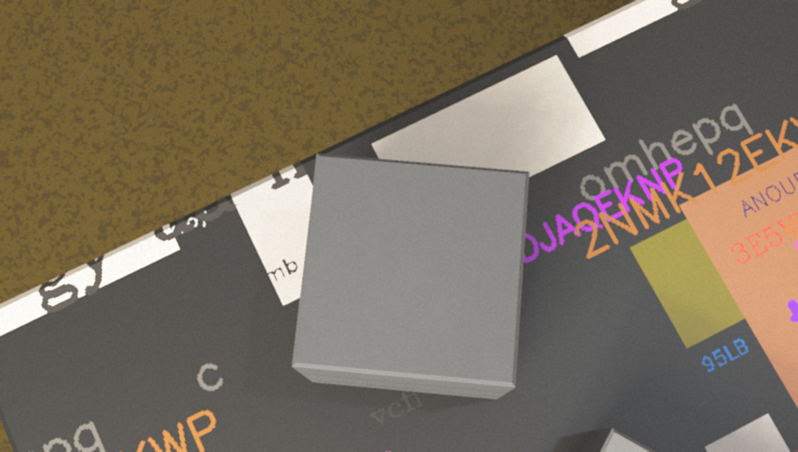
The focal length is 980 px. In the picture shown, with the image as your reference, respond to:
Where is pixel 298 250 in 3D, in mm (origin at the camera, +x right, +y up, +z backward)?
(-28, -7, -273)

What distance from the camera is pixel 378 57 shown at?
1.047 metres

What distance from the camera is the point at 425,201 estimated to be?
224 mm

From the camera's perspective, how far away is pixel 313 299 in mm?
219

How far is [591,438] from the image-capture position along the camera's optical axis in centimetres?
25.5

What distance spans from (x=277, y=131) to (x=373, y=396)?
0.789 metres

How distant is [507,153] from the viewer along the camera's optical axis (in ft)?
0.914

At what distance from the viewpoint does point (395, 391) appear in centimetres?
26.4

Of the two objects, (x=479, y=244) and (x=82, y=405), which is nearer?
(x=479, y=244)

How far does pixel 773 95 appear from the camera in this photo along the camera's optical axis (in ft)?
0.925

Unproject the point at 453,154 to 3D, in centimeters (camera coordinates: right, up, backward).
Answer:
(1.5, 2.0, -27.9)

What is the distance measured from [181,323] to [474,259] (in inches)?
3.64

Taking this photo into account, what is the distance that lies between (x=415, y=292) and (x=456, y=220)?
1.9 cm

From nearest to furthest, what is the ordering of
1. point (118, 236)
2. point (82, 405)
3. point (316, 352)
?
point (316, 352) < point (82, 405) < point (118, 236)

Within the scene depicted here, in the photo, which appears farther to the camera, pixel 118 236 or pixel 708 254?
pixel 118 236

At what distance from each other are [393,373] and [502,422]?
0.058 metres

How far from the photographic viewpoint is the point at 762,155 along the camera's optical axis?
27.8 centimetres

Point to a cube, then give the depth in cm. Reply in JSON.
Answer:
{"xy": [412, 277], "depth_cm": 22.0}
